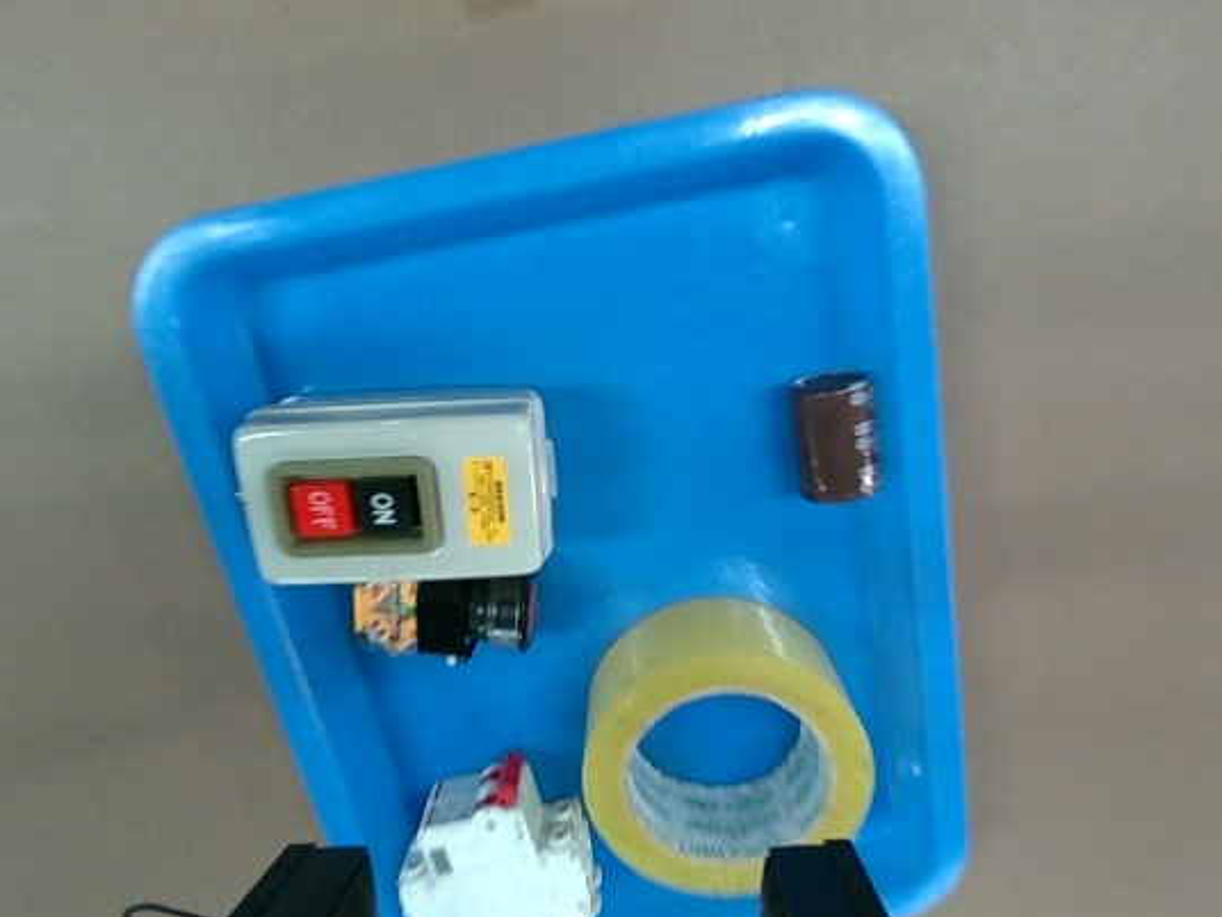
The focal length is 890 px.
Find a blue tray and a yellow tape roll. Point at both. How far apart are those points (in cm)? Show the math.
Blue tray: pixel (650, 274), depth ≈ 31.5 cm
Yellow tape roll: pixel (701, 838), depth ≈ 36.0 cm
Offset across the image ≈ 21.6 cm
Depth offset = 36.0 − 31.5 = 4.5 cm
Straight-line distance = √(offset across the image² + depth offset²) = √(21.6² + 4.5²) = 22.1 cm
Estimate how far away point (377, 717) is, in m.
0.375
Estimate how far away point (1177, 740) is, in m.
0.393
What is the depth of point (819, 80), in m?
0.295
